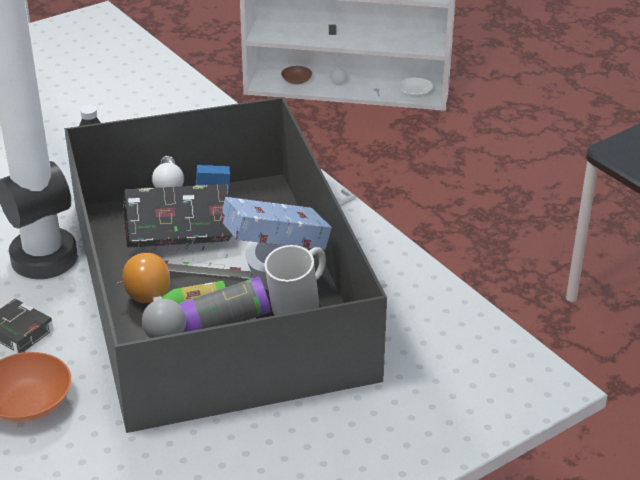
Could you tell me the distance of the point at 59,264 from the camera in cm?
212.9

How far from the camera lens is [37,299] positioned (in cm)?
209.4

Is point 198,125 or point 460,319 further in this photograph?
point 198,125

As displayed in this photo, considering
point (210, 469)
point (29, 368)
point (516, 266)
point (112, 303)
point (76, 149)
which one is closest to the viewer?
point (210, 469)

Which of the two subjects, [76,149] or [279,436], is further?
[76,149]

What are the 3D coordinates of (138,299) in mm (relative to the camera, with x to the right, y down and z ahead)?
(-297, 97, 2047)

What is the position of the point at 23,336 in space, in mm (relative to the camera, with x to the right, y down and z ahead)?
(-469, 153, 1977)

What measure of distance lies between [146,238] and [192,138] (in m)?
0.259

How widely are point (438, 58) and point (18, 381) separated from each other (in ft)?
7.652

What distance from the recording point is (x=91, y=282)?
6.990 ft

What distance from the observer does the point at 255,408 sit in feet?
6.198

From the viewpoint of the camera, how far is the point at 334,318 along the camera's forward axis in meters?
1.829

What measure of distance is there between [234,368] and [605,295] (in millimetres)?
1718

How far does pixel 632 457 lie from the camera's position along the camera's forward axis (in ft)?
9.329

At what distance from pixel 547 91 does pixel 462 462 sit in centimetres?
255.5

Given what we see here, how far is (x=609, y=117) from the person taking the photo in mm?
4029

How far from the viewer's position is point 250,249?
2.095 metres
